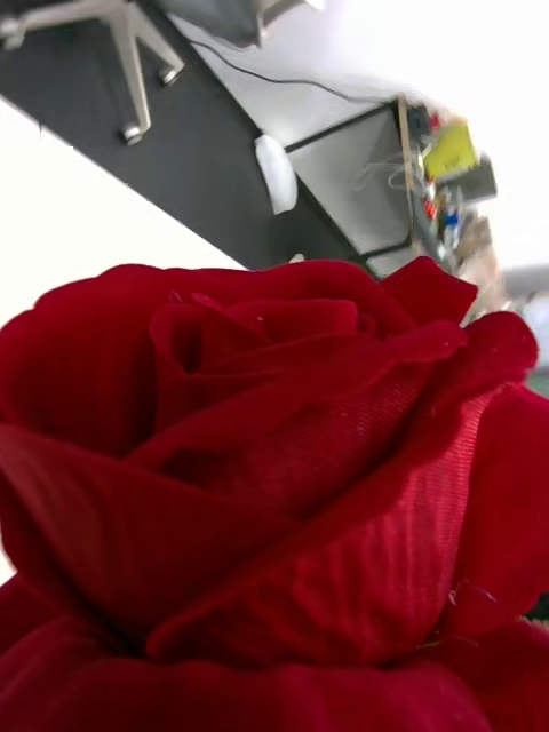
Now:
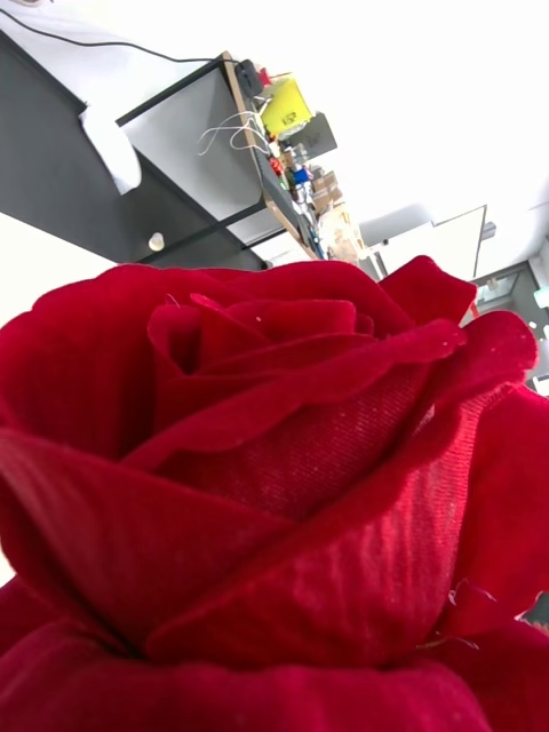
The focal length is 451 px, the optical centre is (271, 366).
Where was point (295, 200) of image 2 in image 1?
[442, 243]
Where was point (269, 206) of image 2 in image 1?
[414, 246]
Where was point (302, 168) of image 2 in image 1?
[454, 213]
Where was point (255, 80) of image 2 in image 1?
[425, 123]
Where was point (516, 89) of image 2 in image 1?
out of view
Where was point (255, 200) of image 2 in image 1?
[401, 239]
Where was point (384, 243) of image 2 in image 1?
[528, 299]
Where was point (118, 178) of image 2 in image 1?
[275, 200]
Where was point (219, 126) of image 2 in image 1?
[379, 164]
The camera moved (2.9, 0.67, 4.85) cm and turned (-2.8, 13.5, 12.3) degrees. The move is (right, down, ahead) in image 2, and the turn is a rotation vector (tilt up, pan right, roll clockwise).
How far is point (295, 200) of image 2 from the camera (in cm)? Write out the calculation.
In image 1: (442, 243)
Lens distortion: small
Corrected for the turn = (442, 243) rotated by (2.8, -13.5, -12.3) degrees = (300, 205)
Shift in x = 300 - 295 = 5 px, too small to triangulate
Depth by eye: about 223.4 cm
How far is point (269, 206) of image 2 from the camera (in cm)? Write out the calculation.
In image 1: (414, 246)
Lens distortion: small
Corrected for the turn = (414, 246) rotated by (2.8, -13.5, -12.3) degrees = (275, 211)
Shift in x = 275 - 269 = 6 px, too small to triangulate
Depth by eye: about 178.3 cm
